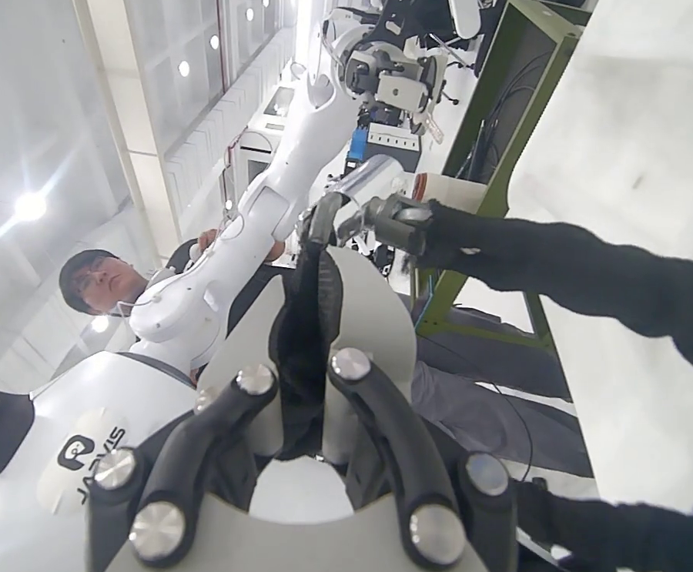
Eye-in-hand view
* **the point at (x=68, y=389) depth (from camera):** 39.1 cm
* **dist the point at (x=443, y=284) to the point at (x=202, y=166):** 619.5 cm
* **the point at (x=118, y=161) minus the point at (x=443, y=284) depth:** 396.5 cm
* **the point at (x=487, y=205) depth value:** 71.9 cm
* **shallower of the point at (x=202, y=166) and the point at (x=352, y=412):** the point at (x=352, y=412)
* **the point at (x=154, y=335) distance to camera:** 50.6 cm
